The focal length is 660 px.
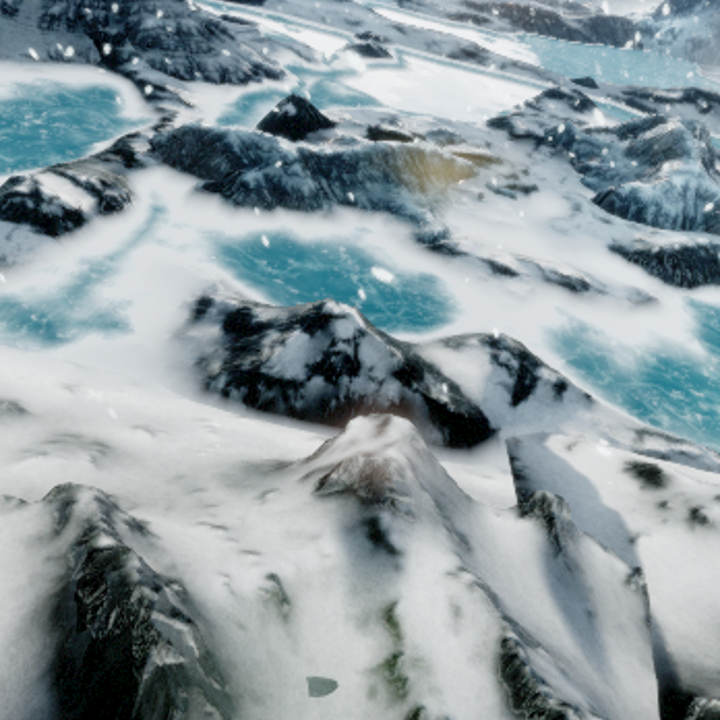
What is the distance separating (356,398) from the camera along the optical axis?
450cm

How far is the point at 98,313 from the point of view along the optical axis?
210 inches

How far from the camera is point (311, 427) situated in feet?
14.7

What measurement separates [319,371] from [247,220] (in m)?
2.97

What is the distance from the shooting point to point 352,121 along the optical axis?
9295mm

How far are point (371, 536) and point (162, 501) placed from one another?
0.94 metres

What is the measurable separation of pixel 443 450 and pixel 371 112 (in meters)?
7.80

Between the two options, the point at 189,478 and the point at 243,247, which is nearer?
the point at 189,478

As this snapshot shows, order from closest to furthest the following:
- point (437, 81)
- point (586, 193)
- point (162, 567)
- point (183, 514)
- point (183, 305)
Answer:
point (162, 567) → point (183, 514) → point (183, 305) → point (586, 193) → point (437, 81)

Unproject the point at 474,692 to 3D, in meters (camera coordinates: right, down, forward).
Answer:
(0.39, 1.09, 2.31)

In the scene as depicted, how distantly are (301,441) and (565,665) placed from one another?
82.6 inches

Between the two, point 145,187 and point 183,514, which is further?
point 145,187

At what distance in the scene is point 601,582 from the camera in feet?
10.5

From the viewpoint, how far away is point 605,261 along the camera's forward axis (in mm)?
7933

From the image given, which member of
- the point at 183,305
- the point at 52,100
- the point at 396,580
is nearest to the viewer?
the point at 396,580

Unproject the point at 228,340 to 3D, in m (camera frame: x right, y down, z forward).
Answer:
(-0.93, -0.17, 4.88)

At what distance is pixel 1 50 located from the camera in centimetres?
919

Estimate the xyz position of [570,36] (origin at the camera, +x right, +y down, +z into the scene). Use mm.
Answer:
(9345, -14426, 27357)

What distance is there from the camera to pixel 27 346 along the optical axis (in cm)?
499

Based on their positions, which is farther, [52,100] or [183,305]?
[52,100]

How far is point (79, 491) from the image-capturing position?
8.14 feet

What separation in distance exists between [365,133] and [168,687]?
813 centimetres

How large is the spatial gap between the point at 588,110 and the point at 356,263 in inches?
426
